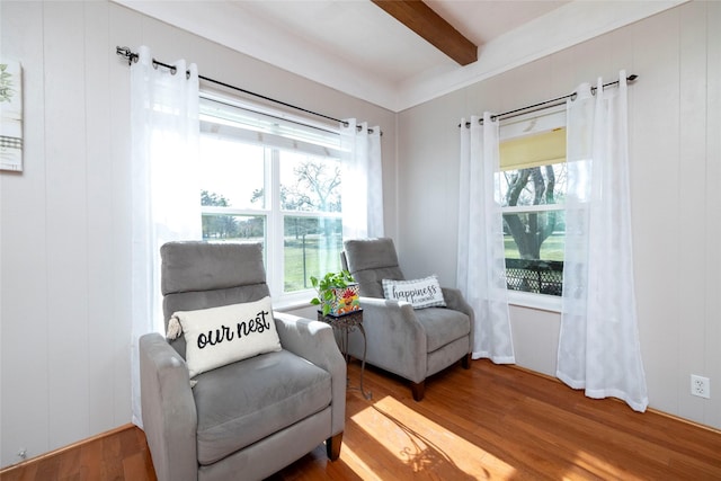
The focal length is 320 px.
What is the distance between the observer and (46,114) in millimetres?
1597

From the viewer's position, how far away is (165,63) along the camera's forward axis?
1.92 metres

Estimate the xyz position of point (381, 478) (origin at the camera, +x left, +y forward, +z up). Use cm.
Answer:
(-9, 144, -108)

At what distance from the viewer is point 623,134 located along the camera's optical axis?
2.03 m

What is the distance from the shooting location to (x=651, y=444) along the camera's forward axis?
65.3 inches

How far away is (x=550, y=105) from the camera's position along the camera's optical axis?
2369 mm

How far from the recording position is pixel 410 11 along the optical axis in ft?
6.83

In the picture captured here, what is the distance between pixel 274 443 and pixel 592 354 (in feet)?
6.75

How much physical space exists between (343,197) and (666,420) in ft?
8.64

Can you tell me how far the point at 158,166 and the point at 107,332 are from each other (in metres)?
0.97

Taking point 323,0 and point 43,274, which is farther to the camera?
point 323,0

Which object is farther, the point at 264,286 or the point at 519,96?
the point at 519,96

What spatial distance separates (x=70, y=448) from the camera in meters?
1.64

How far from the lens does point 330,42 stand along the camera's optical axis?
2.61 metres

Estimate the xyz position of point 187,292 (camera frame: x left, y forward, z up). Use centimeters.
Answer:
(94, 173, -28)

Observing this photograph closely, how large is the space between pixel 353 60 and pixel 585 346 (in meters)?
2.94

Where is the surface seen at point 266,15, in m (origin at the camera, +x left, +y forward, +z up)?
(0.67, 2.27, 1.61)

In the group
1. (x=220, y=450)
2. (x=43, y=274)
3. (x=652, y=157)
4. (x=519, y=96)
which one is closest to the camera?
(x=220, y=450)

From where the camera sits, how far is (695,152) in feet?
5.95

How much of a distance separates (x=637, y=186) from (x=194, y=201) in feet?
9.13

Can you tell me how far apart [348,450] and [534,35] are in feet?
10.1

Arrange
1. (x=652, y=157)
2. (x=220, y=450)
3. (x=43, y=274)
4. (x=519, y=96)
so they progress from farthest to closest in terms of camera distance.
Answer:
(x=519, y=96) → (x=652, y=157) → (x=43, y=274) → (x=220, y=450)

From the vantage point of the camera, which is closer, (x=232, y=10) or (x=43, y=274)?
(x=43, y=274)
